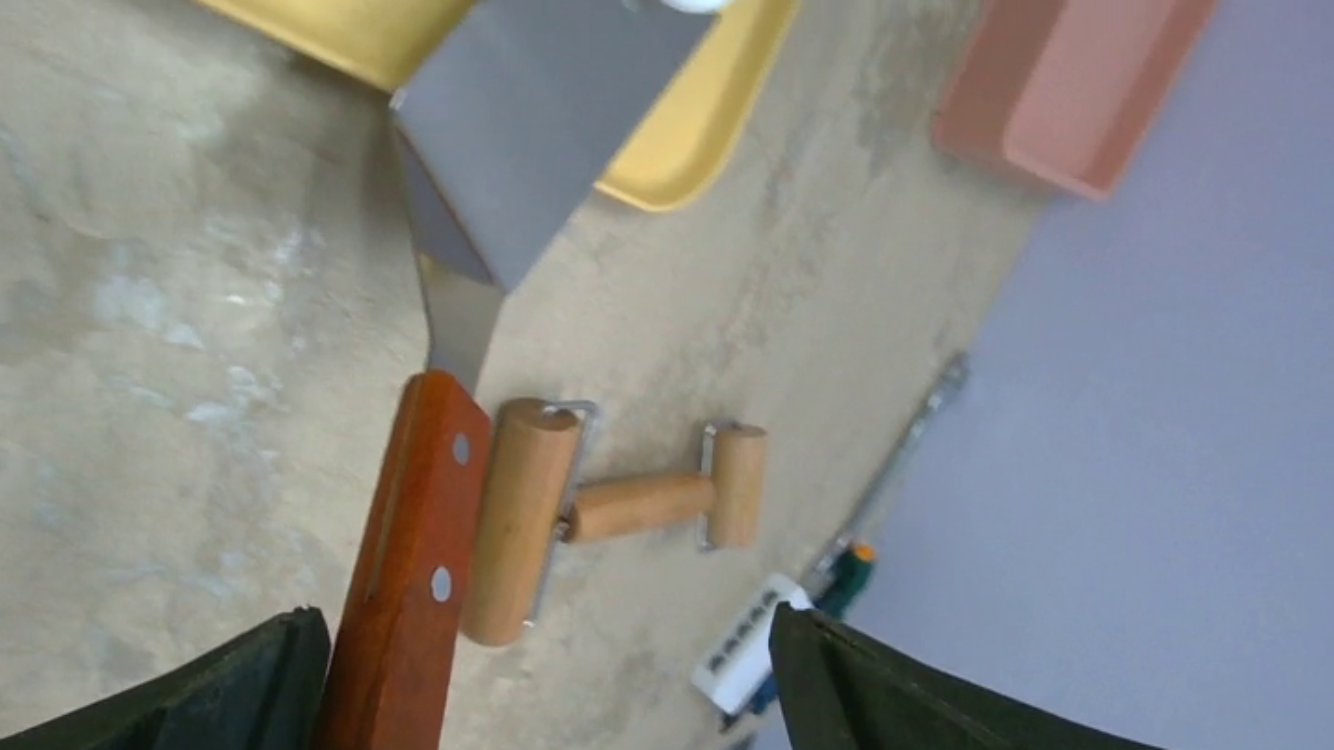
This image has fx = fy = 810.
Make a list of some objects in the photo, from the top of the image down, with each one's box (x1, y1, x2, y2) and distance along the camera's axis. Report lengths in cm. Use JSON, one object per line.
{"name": "yellow tray", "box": [201, 0, 800, 212], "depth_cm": 30.4}
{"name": "metal wrench", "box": [798, 354, 969, 601], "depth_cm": 62.0}
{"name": "wooden roller", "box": [460, 398, 582, 646], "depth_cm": 30.3}
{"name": "wooden roller", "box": [707, 426, 768, 547], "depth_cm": 40.7}
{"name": "wooden roller", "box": [564, 473, 716, 543], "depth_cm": 35.3}

